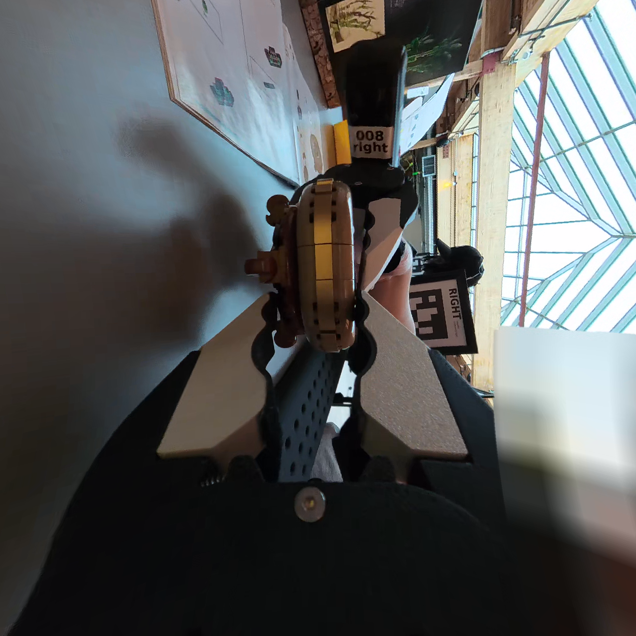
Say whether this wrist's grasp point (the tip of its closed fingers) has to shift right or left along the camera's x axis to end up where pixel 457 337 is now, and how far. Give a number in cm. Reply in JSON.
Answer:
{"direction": "right", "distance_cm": 39.7}

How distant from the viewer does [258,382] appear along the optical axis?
81 mm

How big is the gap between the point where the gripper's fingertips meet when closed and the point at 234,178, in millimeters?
112

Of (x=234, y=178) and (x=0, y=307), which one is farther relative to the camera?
(x=234, y=178)

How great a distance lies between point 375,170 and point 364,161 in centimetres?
2.1

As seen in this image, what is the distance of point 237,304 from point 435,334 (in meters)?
0.720

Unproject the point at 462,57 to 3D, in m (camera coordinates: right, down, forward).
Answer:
(0.260, -0.469, 0.481)

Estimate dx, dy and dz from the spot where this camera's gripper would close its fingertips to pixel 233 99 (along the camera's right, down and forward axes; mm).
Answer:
(-61, -145, 42)

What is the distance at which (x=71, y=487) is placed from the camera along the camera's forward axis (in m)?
0.086

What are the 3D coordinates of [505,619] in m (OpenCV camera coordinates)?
(0.027, 0.043, 0.038)

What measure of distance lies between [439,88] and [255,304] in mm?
1714

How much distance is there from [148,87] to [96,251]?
87 mm

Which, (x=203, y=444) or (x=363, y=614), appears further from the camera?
(x=203, y=444)

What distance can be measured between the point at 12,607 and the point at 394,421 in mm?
114

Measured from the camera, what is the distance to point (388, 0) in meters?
0.391

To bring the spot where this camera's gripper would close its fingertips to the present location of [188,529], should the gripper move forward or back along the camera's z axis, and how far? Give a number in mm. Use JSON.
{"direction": "back", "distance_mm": 106}

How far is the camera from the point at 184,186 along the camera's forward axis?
0.143 meters

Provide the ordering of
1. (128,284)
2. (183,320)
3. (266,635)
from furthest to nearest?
(183,320) → (128,284) → (266,635)

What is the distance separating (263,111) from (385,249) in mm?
177

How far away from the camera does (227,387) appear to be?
0.079 meters

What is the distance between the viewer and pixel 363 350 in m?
0.104

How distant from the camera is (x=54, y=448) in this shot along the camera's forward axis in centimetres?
8.2

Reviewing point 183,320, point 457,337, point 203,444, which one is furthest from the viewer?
point 457,337

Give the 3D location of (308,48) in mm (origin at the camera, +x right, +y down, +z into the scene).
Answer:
(-16, -435, 430)

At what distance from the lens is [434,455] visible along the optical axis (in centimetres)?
6.2

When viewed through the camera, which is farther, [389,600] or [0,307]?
[0,307]

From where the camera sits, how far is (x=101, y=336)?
98 millimetres
